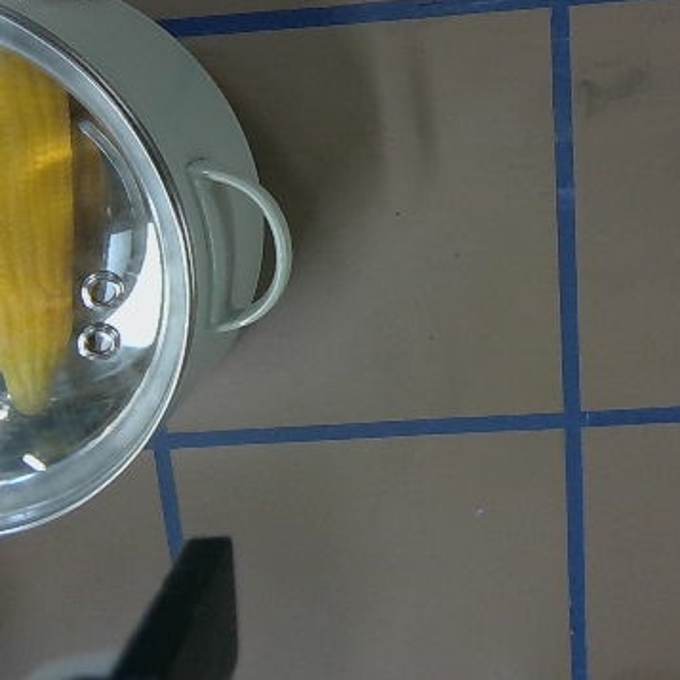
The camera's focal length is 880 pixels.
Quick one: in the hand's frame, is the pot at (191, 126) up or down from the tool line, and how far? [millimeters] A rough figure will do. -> 79 up
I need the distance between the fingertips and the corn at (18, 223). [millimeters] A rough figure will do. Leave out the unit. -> 316
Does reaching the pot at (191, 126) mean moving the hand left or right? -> left
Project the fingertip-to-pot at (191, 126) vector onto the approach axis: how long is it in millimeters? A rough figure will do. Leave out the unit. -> 231
